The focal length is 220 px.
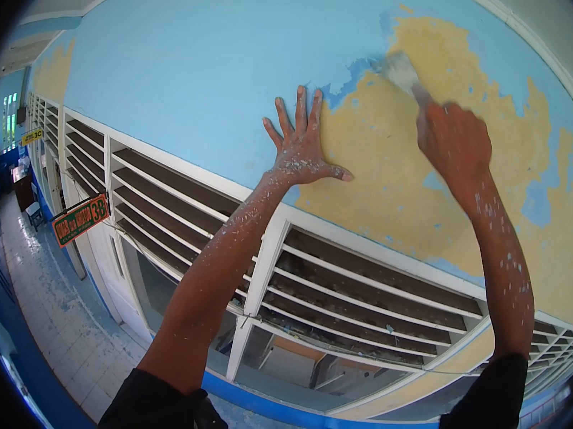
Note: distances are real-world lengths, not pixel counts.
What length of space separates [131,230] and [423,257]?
42.08 inches

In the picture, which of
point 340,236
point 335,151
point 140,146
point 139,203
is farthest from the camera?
point 139,203

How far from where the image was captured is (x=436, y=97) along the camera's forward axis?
28.3 centimetres

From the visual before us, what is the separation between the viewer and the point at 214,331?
0.787 ft

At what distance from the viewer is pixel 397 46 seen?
26.9 centimetres

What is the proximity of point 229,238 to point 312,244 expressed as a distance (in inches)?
13.08

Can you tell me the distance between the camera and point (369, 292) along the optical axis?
0.58 m

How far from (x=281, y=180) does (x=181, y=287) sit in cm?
20.6

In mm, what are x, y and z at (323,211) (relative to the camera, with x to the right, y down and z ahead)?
(76, -6, 453)

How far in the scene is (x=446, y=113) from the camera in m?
0.18

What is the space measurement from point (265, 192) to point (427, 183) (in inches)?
12.13

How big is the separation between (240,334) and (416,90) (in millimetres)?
969

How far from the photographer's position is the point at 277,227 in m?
0.51

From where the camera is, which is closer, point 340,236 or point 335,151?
point 335,151

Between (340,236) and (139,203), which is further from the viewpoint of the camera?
(139,203)

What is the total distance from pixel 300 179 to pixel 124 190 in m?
0.79

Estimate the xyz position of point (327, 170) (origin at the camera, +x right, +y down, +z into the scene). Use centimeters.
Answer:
(7.2, -7.7, 37.8)

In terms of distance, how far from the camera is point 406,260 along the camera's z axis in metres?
0.43

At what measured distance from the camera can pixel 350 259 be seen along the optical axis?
552mm

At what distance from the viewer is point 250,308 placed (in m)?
0.69

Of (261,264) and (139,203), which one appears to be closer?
(261,264)

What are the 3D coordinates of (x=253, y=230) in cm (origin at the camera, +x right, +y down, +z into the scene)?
(-4.5, 2.2, 29.4)

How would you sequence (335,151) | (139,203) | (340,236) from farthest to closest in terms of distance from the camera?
(139,203), (340,236), (335,151)
